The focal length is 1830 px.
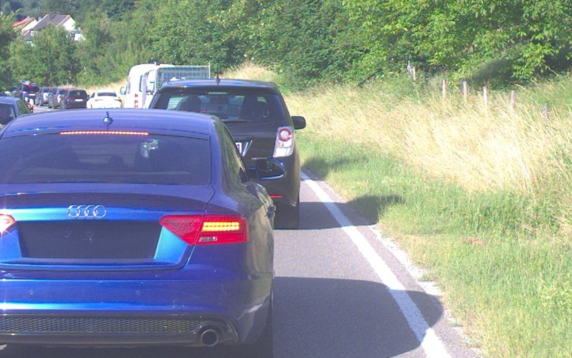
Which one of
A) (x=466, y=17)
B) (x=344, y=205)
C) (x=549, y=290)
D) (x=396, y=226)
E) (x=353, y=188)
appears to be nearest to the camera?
(x=549, y=290)

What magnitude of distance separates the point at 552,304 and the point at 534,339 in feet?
4.86

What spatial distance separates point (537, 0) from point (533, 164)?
22639mm

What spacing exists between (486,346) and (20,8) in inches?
1872

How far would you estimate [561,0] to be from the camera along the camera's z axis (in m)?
46.2

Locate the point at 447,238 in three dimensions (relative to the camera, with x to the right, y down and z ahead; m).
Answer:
(1.58, 0.58, 17.97)

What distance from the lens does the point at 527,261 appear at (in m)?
14.9

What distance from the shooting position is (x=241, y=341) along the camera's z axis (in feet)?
29.1

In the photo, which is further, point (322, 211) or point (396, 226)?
point (322, 211)

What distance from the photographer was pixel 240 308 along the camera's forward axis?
881 centimetres

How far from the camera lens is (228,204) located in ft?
29.4

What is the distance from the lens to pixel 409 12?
170 ft

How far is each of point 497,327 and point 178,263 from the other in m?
2.86

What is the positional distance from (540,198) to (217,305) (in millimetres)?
11854

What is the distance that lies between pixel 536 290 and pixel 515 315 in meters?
0.71

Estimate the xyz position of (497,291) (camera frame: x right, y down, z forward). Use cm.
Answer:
(153, 81, 1330)

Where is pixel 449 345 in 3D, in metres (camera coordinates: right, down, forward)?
(0.98, 0.99, 11.00)

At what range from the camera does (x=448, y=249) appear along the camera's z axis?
16774 mm

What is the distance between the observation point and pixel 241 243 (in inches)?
351

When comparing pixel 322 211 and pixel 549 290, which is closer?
pixel 549 290

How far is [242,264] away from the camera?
8818 mm

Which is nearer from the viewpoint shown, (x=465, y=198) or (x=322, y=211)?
(x=465, y=198)

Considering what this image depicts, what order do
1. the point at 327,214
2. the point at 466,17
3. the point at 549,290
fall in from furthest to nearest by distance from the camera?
1. the point at 466,17
2. the point at 327,214
3. the point at 549,290
